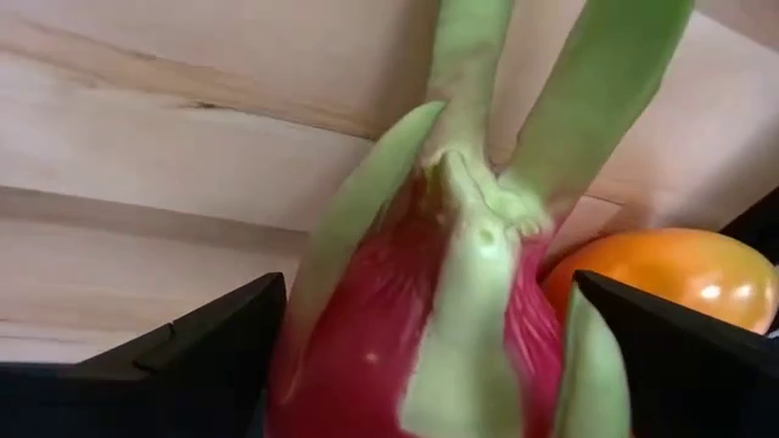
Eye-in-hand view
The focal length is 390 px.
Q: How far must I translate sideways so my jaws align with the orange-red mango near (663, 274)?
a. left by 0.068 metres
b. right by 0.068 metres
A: b.
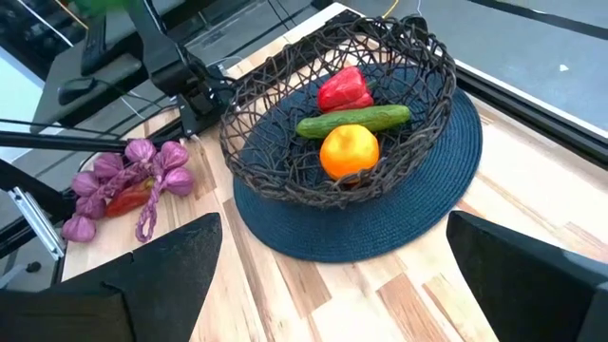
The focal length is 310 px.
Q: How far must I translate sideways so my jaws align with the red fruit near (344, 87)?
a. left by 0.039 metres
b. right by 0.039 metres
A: b.
